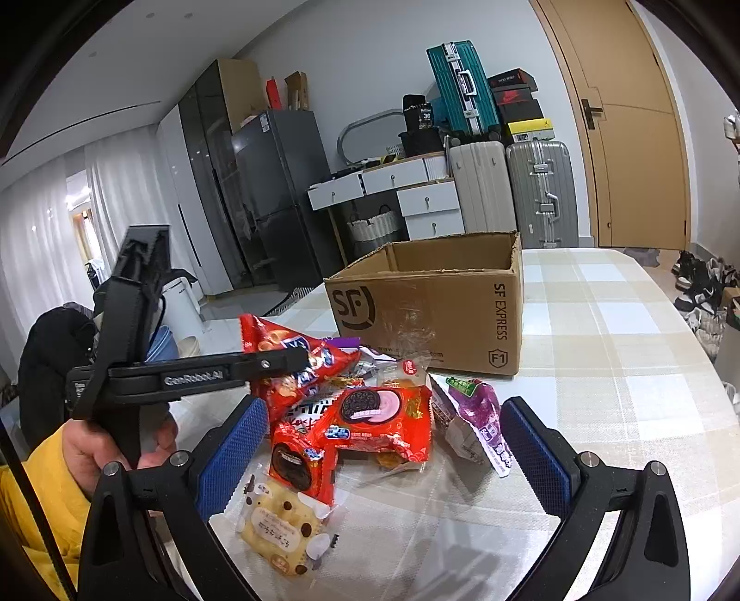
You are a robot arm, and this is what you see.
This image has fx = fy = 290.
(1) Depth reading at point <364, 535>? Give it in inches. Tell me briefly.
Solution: Approximately 6 in.
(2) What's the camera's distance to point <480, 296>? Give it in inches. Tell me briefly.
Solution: Looks like 9 in.
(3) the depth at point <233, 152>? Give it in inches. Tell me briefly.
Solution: About 77 in.
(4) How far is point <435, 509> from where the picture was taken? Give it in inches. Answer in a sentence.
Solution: It's 6 in away.
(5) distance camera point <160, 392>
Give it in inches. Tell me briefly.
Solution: Around 5 in.
